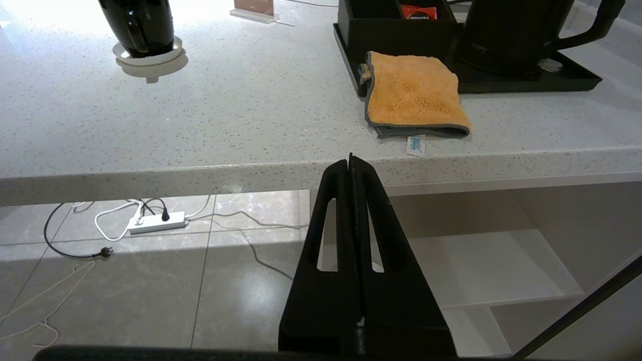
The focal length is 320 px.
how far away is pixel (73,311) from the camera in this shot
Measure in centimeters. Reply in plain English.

Pixel (73,311) has a depth from the camera of 110.4 centimetres.

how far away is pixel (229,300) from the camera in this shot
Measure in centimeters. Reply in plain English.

Pixel (229,300) has a depth from the camera of 114.8 centimetres.

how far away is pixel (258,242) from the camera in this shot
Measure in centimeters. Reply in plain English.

Pixel (258,242) has a depth from the camera of 131.1 centimetres.

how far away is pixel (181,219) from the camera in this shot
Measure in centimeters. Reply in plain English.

Pixel (181,219) has a depth from the camera of 136.5 centimetres.

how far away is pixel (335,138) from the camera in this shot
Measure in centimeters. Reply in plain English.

Pixel (335,138) has a depth from the camera of 34.8 centimetres.

